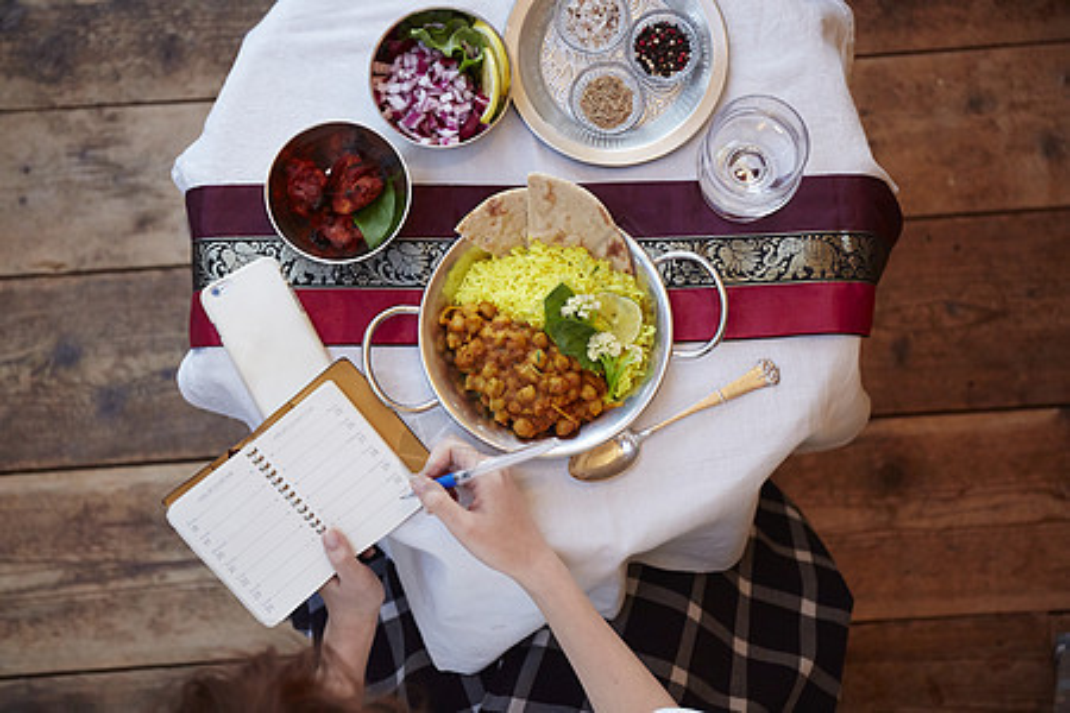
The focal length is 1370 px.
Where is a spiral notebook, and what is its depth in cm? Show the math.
Location: (300, 493)
Opposite edges: (212, 569), (391, 412)
Size in pixels = sqrt((391 - 212)**2 + (569 - 412)**2) = 238 px
Physical size ~ 19.3 cm
Depth = focal length * physical size / size in pixels = 1370 * 19.3 / 238 = 111.1 cm
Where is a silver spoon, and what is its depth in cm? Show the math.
Location: (631, 440)
Opposite edges: (569, 474), (776, 367)
Size in pixels = sqrt((776 - 569)**2 + (474 - 367)**2) = 233 px
Physical size ~ 18.6 cm
Depth = focal length * physical size / size in pixels = 1370 * 18.6 / 233 = 109.4 cm
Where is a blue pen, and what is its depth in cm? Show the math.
Location: (495, 464)
Opposite edges: (403, 495), (559, 443)
Size in pixels = sqrt((559 - 403)**2 + (495 - 443)**2) = 164 px
Physical size ~ 13.1 cm
Depth = focal length * physical size / size in pixels = 1370 * 13.1 / 164 = 109.4 cm
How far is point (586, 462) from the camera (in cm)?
110.0
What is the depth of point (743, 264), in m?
1.12
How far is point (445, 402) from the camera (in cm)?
108.8
